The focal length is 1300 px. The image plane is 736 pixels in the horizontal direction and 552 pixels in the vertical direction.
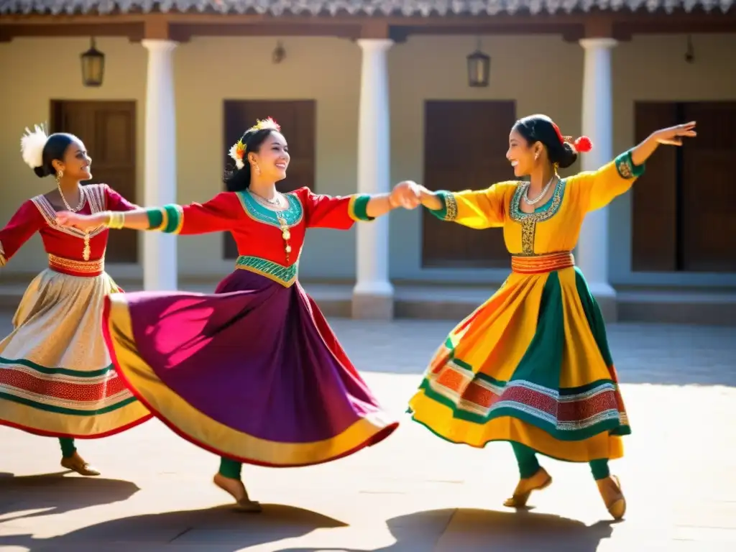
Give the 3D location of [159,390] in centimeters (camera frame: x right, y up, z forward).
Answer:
(-80, -44, 499)

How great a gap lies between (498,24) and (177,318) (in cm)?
882

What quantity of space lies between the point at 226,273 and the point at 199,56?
103 inches

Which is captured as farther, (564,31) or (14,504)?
(564,31)

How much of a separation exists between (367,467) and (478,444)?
1.20 meters

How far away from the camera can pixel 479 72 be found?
14109 millimetres

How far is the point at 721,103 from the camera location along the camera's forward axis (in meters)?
14.9

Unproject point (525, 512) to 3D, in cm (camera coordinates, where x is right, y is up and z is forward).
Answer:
(63, -95, 524)

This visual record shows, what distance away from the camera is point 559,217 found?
207 inches

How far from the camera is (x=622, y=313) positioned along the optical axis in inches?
520

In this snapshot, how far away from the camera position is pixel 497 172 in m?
15.1

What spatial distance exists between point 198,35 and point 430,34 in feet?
8.50

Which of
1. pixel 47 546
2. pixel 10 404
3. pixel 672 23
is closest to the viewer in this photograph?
pixel 47 546

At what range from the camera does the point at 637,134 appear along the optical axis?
15.1 m

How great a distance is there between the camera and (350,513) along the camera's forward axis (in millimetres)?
5180

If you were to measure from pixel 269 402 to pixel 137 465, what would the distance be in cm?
137

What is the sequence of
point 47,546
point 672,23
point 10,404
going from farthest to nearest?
point 672,23 > point 10,404 > point 47,546

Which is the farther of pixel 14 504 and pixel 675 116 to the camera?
pixel 675 116

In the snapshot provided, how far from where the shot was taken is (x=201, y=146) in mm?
15492

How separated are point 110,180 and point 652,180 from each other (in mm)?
6399

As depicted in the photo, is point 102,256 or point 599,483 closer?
point 599,483

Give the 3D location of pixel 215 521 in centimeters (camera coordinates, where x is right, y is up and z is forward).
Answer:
(-59, -95, 500)

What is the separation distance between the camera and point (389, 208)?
17.8ft
